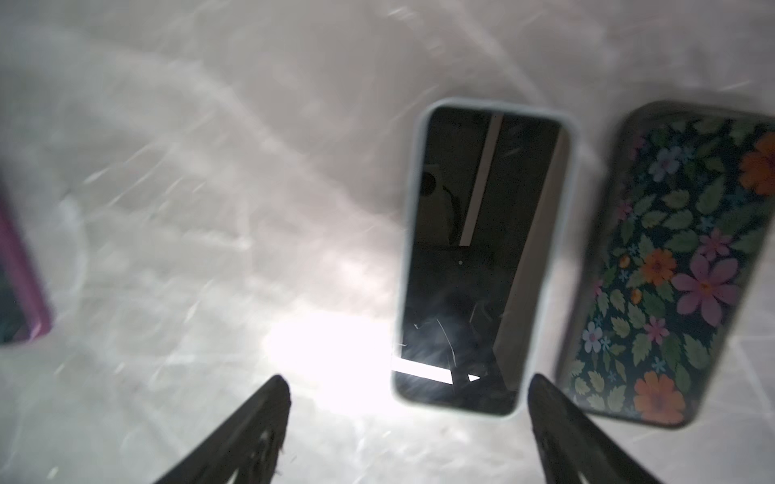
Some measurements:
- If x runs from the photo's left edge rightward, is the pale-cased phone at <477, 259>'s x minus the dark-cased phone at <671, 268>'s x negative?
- yes
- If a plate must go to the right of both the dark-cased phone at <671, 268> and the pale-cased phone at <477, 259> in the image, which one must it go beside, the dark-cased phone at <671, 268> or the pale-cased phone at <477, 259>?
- the dark-cased phone
